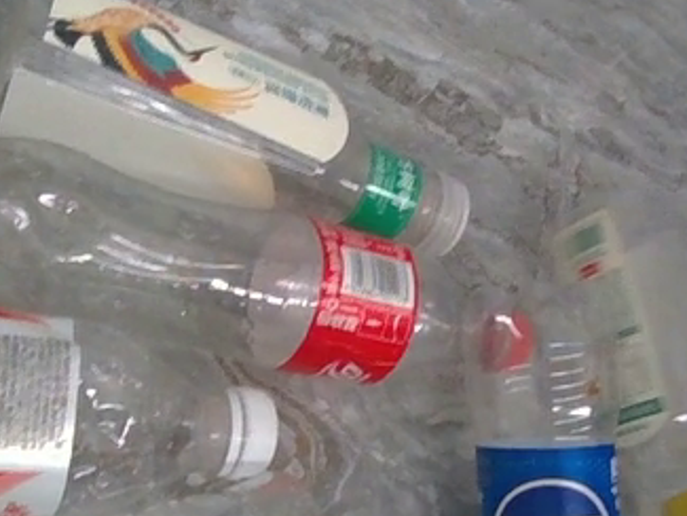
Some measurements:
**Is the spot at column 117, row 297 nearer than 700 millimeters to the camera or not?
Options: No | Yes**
Yes

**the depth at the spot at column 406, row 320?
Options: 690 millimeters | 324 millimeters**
324 millimeters

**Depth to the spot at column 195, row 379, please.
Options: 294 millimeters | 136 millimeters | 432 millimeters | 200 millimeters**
294 millimeters

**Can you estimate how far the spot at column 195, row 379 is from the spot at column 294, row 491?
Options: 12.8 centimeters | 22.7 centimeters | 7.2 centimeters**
7.2 centimeters

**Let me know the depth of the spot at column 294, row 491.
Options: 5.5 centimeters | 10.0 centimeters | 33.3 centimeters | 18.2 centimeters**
33.3 centimeters

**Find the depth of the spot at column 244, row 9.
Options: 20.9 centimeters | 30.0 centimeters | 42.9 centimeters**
42.9 centimeters

